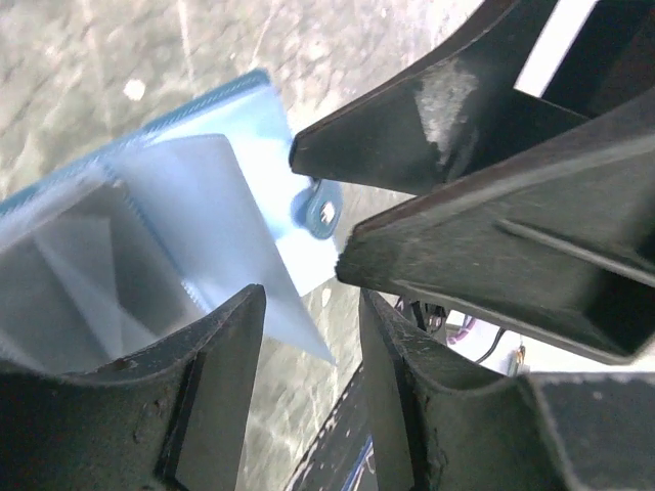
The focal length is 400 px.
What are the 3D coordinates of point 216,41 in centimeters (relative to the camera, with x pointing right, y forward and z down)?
(-5.0, 18.1, -9.4)

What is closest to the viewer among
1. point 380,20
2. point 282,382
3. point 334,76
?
point 282,382

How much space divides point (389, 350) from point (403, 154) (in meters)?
0.08

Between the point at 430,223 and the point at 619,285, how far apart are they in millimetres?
60

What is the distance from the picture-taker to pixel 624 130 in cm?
8.0

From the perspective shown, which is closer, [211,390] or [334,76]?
[211,390]

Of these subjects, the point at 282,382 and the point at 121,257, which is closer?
the point at 121,257

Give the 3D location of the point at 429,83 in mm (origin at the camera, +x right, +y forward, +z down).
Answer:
(36, 140, -58)

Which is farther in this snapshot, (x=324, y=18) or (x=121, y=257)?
(x=324, y=18)

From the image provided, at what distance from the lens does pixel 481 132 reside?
0.15 metres

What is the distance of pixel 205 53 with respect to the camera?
0.18m

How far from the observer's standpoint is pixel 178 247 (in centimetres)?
15.2

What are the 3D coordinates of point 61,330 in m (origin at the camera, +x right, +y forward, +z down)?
(-0.082, 0.123, 0.026)

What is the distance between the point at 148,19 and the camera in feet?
0.51

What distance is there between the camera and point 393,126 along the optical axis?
0.476 feet

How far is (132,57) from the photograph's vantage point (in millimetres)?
150

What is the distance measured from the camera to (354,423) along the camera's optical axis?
0.974 feet

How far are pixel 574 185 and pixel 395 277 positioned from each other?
0.04 metres

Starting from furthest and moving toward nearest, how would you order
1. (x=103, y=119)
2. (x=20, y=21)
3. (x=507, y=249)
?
(x=103, y=119) > (x=20, y=21) > (x=507, y=249)

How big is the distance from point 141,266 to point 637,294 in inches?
6.04

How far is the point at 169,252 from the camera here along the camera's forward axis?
15.6 centimetres

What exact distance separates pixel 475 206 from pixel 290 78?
0.17m

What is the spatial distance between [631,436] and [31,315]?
13.9 cm
